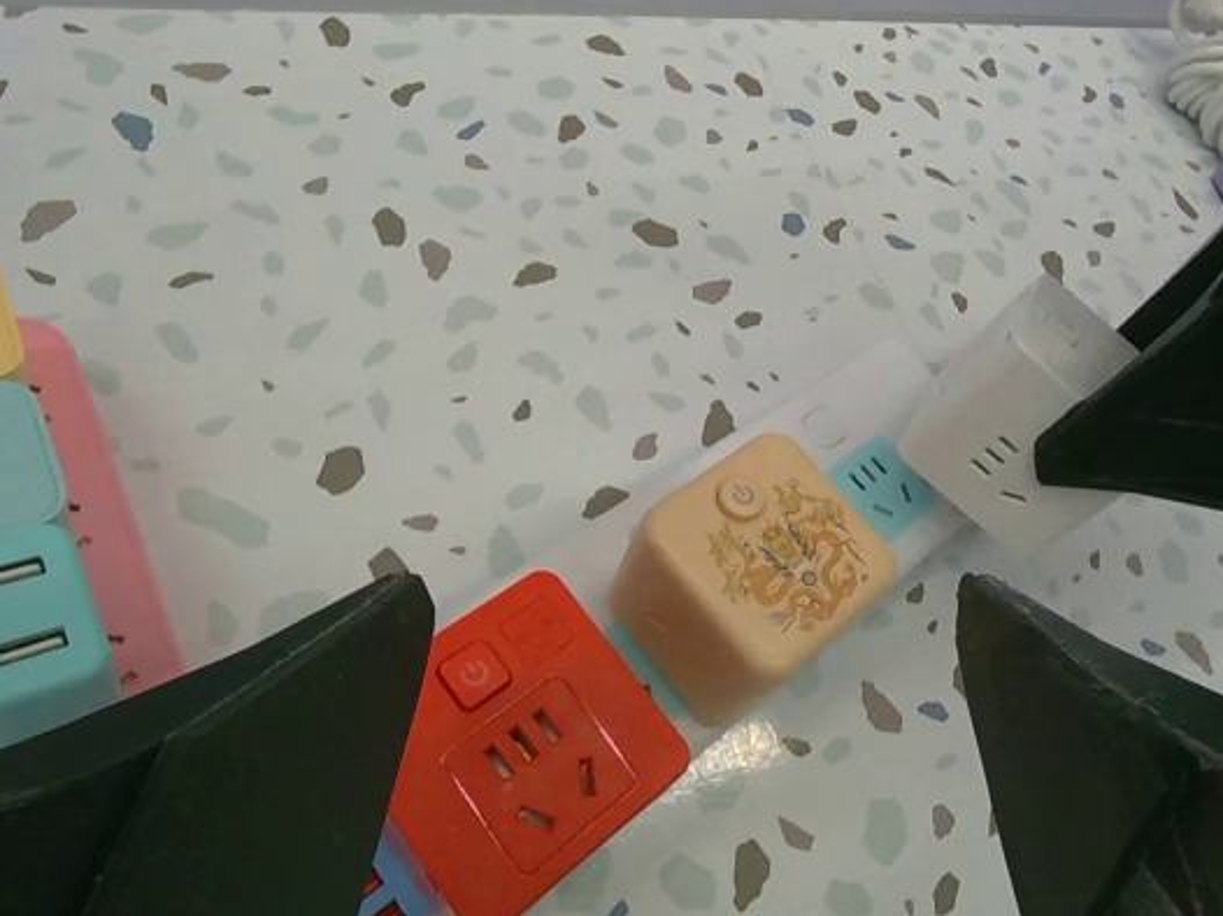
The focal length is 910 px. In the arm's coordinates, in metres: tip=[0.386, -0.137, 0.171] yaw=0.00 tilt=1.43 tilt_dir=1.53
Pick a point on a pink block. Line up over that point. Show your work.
Pink block: at (145, 640)
Going straight down, the gripper lands at: (618, 716)
Gap right in the picture ~ -0.119 m
Gap up in the picture ~ 0.027 m
Picture right, in the arm's axes = (cos(yaw), sin(yaw)) = (cos(0.00), sin(0.00)) = (1.000, 0.000)
Picture up, in the arm's axes = (-sin(yaw), cos(yaw)) = (0.000, 1.000)
Move = gap right * picture right + gap up * picture up = -0.119 * (1.000, 0.000) + 0.027 * (0.000, 1.000) = (-0.119, 0.027) m
New position = tip + move = (0.386, -0.137) + (-0.119, 0.027) = (0.267, -0.110) m
Distance to move = sqrt((-0.119)**2 + 0.027**2) = 0.122 m
Already lined up (within 0.02 m)? 0.122 >= 0.02, so no
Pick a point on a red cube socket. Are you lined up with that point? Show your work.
Red cube socket: at (535, 749)
Going straight down, the gripper lands at: (618, 716)
Gap right in the picture ~ -0.018 m
Gap up in the picture ~ -0.008 m
Picture right, in the arm's axes = (cos(yaw), sin(yaw)) = (cos(0.00), sin(0.00)) = (1.000, 0.000)
Picture up, in the arm's axes = (-sin(yaw), cos(yaw)) = (0.000, 1.000)
Move = gap right * picture right + gap up * picture up = -0.018 * (1.000, 0.000) + (-0.008) * (0.000, 1.000) = (-0.018, -0.008) m
New position = tip + move = (0.386, -0.137) + (-0.018, -0.008) = (0.368, -0.145) m
Distance to move = sqrt((-0.018)**2 + (-0.008)**2) = 0.01970 m
Lined up (within 0.02 m)? 0.01970 < 0.02, so yes
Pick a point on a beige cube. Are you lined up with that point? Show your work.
Beige cube: at (749, 570)
Going straight down, the gripper lands at: (618, 716)
Gap right in the picture ~ 0.031 m
Gap up in the picture ~ 0.041 m
Picture right, in the arm's axes = (cos(yaw), sin(yaw)) = (cos(0.00), sin(0.00)) = (1.000, 0.000)
Picture up, in the arm's axes = (-sin(yaw), cos(yaw)) = (0.000, 1.000)
Move = gap right * picture right + gap up * picture up = 0.031 * (1.000, 0.000) + 0.041 * (0.000, 1.000) = (0.031, 0.041) m
New position = tip + move = (0.386, -0.137) + (0.031, 0.041) = (0.417, -0.096) m
Distance to move = sqrt(0.031**2 + 0.041**2) = 0.051 m
Lined up (within 0.02 m)? 0.051 >= 0.02, so no
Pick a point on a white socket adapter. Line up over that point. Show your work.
White socket adapter: at (1047, 349)
Going straight down, the gripper lands at: (618, 716)
Gap right in the picture ~ 0.116 m
Gap up in the picture ~ 0.110 m
Picture right, in the arm's axes = (cos(yaw), sin(yaw)) = (cos(0.00), sin(0.00)) = (1.000, 0.000)
Picture up, in the arm's axes = (-sin(yaw), cos(yaw)) = (0.000, 1.000)
Move = gap right * picture right + gap up * picture up = 0.116 * (1.000, 0.000) + 0.110 * (0.000, 1.000) = (0.116, 0.110) m
New position = tip + move = (0.386, -0.137) + (0.116, 0.110) = (0.502, -0.027) m
Distance to move = sqrt(0.116**2 + 0.110**2) = 0.160 m
Already lined up (within 0.02 m)? 0.160 >= 0.02, so no
